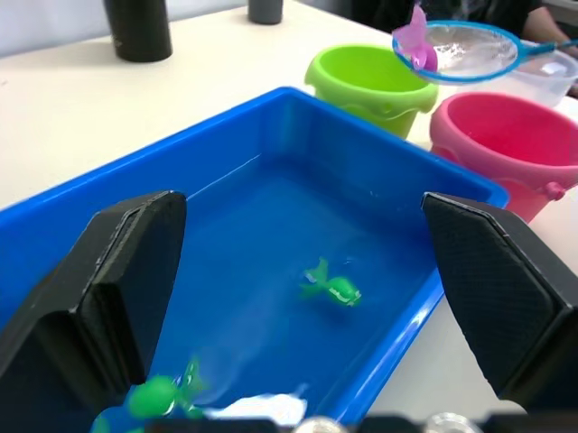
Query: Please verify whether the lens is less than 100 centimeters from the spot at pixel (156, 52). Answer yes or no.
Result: yes
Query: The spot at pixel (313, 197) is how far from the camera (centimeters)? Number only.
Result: 30.0
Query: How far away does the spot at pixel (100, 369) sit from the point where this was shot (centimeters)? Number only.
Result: 5.9
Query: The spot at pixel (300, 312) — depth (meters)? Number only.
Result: 0.212
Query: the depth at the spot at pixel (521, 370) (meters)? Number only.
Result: 0.063
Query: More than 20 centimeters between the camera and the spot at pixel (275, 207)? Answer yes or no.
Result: yes
